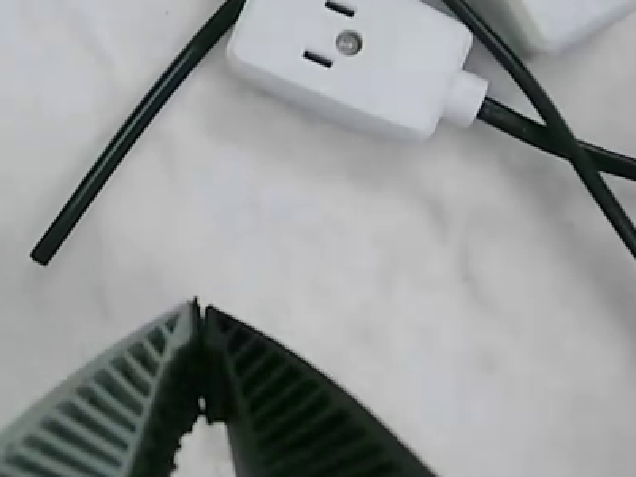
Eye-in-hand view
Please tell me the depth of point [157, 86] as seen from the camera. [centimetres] 15.8 centimetres.
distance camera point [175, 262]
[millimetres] 165 millimetres.
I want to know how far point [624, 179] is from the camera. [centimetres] 16.5 centimetres.
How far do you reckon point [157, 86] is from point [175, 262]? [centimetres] 4.1 centimetres.
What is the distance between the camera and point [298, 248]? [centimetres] 16.4 centimetres.
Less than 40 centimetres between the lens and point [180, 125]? Yep.
